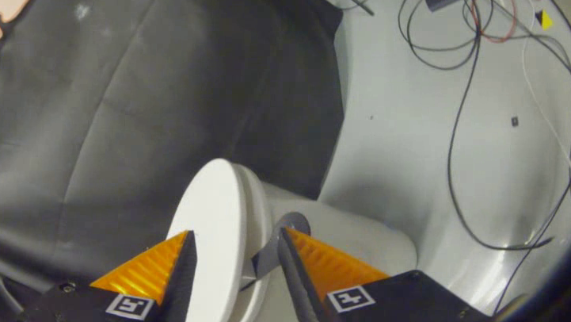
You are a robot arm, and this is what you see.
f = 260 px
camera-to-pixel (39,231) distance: 0.417 metres.
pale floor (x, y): (406,145)
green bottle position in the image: Green bottle not visible.
